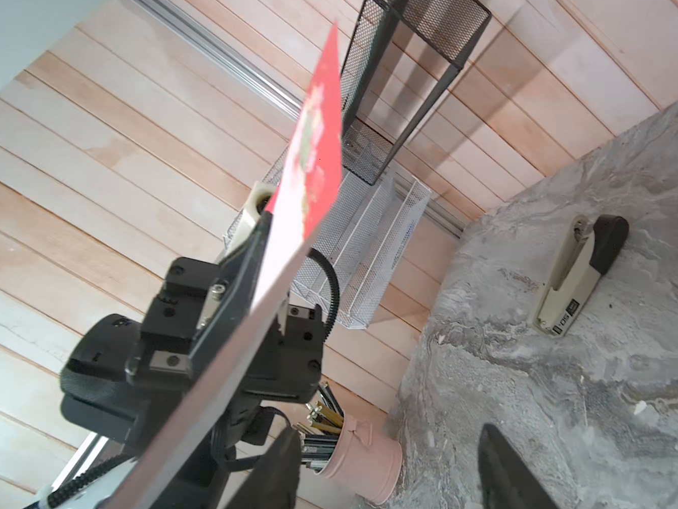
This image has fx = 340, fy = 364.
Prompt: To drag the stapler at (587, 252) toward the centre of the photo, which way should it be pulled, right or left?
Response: Left

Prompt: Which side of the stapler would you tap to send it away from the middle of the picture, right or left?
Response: Left

